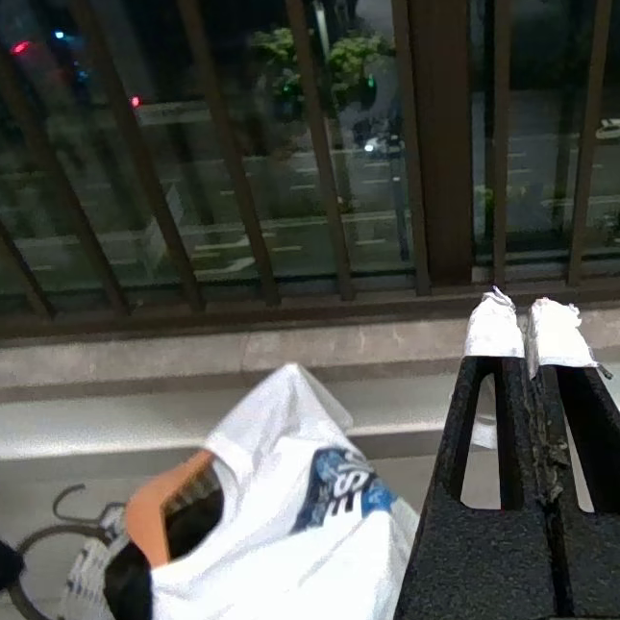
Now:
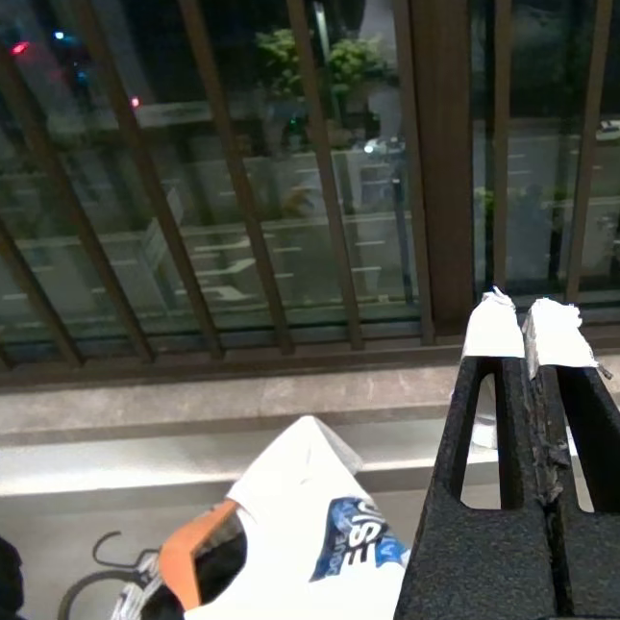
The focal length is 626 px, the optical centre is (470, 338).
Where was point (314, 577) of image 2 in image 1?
[295, 529]
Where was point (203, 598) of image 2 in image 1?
[173, 555]
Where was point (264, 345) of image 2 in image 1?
[248, 297]
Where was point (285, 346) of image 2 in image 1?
[270, 298]
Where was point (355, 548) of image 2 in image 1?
[340, 497]
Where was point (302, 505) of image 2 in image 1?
[283, 455]
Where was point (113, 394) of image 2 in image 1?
[87, 349]
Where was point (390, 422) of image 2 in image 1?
[384, 379]
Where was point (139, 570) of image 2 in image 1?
[103, 525]
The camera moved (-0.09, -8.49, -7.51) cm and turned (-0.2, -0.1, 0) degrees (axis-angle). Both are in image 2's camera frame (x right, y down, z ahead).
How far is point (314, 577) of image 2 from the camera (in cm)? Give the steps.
Same point in image 1: (295, 529)
Lens distortion: small
With the camera's turn undone = (295, 529) rotated by (0.2, 0.1, 0) degrees = (296, 527)
Shift in y = 527 - 577 = -50 px
Pixels from centre = 527 - 338 = 189 px
Depth = (focal length · move down - pixels from centre · move ahead) / shift = (626 · (-8.49) - 189 · (-7.51)) / (-50) = (-5314.74 - (-1419.39)) / (-50) = -3895.35 / (-50) = 77.9 cm
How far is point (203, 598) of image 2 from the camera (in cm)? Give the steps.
Same point in image 1: (173, 555)
Lens distortion: small
With the camera's turn undone = (173, 555) rotated by (0.2, 0.1, 0) degrees = (175, 552)
Shift in y = 552 - 598 = -46 px
Pixels from centre = 552 - 338 = 214 px
Depth = (focal length · move down - pixels from centre · move ahead) / shift = (626 · (-8.49) - 214 · (-7.51)) / (-46) = (-5314.74 - (-1607.14)) / (-46) = -3707.6 / (-46) = 80.6 cm
